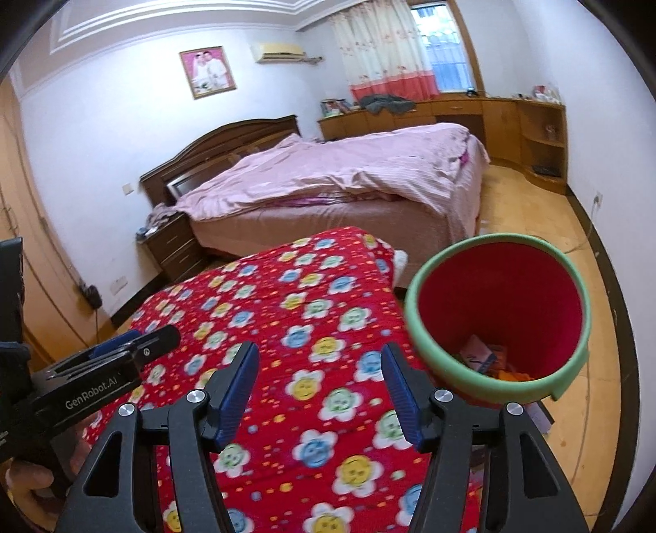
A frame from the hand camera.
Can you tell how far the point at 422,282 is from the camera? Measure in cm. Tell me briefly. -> It's roughly 30.4 centimetres from the lens.
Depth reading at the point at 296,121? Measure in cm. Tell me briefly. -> The depth is 282.9 centimetres.
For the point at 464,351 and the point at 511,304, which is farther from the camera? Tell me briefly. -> The point at 464,351 is the farther one.
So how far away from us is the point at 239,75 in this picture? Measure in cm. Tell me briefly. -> Roughly 208.7 centimetres from the viewpoint.
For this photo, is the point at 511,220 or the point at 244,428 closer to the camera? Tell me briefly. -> It's the point at 244,428.
